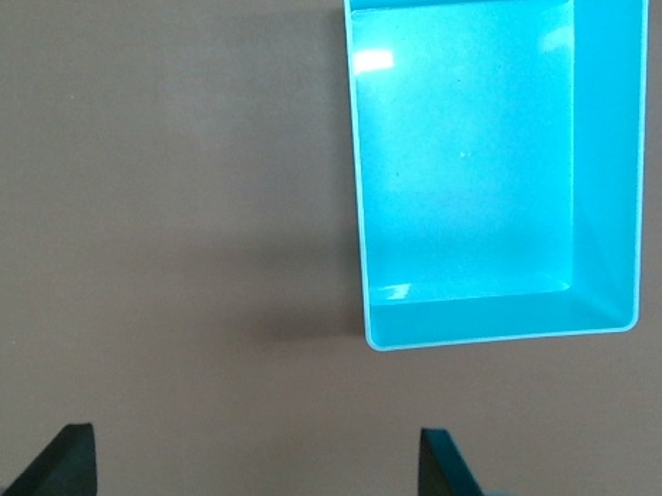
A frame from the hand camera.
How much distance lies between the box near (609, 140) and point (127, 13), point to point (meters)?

0.467

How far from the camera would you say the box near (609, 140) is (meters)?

0.512

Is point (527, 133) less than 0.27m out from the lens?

No.

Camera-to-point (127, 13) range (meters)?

0.517

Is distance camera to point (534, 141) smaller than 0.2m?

No.

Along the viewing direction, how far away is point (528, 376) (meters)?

0.606

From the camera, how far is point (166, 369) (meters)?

0.584

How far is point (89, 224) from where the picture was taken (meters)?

0.552

